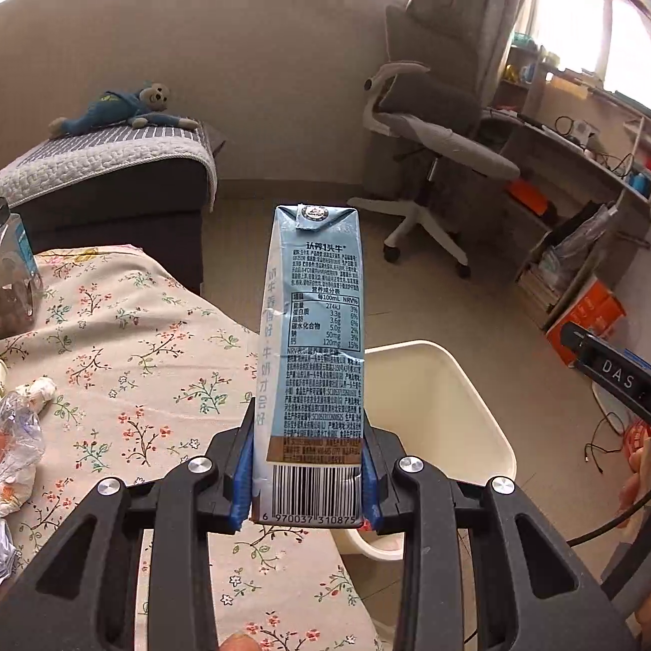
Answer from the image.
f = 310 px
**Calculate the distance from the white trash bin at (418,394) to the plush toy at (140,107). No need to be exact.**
about 938 millimeters

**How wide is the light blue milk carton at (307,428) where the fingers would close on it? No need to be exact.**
about 33 millimeters

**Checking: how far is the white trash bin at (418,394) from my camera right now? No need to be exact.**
about 418 millimeters

